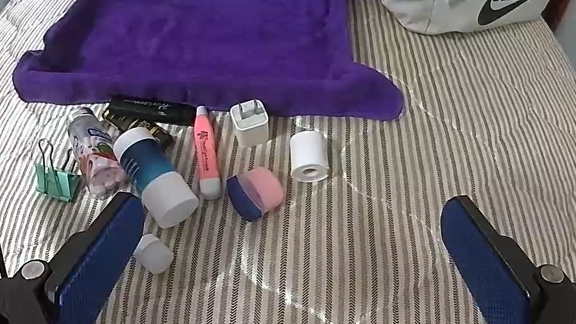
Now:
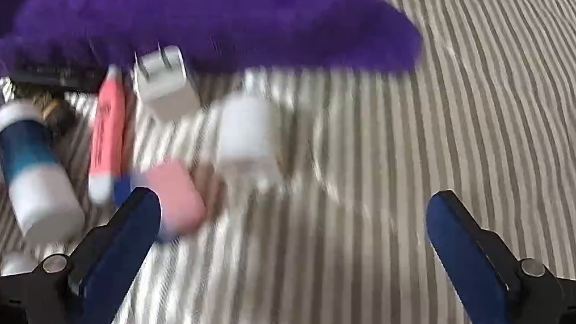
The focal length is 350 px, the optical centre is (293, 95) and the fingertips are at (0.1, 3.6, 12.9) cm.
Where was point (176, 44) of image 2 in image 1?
[256, 96]
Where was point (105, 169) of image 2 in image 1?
[214, 175]
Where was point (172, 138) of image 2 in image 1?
[252, 154]
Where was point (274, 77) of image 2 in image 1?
[314, 119]
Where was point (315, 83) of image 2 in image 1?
[339, 124]
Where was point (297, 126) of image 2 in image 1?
[331, 151]
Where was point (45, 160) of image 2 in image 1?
[167, 168]
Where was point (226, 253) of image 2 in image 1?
[297, 225]
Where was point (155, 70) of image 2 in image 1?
[248, 113]
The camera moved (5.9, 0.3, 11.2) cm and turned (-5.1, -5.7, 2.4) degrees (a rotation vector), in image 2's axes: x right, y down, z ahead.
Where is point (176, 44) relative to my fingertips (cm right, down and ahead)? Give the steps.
Same point in image 1: (256, 96)
Lens distortion: small
Corrected for the turn = (256, 96) rotated by (5.1, 5.7, -2.4) degrees = (290, 66)
Shift in x = 290 - 176 = 114 px
Pixels from centre = 290 - 293 = -3 px
Depth = (focal length × move right - pixels from centre × move ahead) / shift = (350 × 5.9 - (-3) × 11.2) / 114 = (2065 - (-33.6)) / 114 = 2098.6 / 114 = 18.4 cm
Right of the camera ≈ -6.4 cm
Down from the camera ≈ -2.8 cm
Offset = (right, down, depth) - fingertips = (-6.4, -2.8, 18.4) - (0.1, 3.6, 12.9) = (-6.5, -6.4, 5.5) cm
Would the fingertips close on that exact spot? no
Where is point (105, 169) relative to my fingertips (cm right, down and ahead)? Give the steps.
Same point in image 1: (214, 175)
Lens distortion: too large to triangulate
Depth by eye ≈ 15.1 cm
Right of the camera ≈ -9.2 cm
Down from the camera ≈ 3.6 cm
Offset = (right, down, depth) - fingertips = (-9.2, 3.6, 15.1) - (0.1, 3.6, 12.9) = (-9.3, 0.0, 2.2) cm
Would the fingertips close on that exact spot? no
